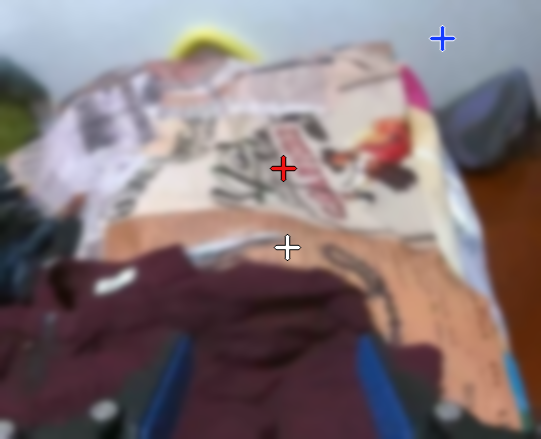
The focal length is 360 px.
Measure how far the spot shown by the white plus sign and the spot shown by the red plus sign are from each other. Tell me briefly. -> Around 0.227m.
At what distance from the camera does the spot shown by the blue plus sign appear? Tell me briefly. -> Estimated at 1.207m.
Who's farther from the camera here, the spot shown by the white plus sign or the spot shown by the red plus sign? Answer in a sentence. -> I'd go with the spot shown by the red plus sign.
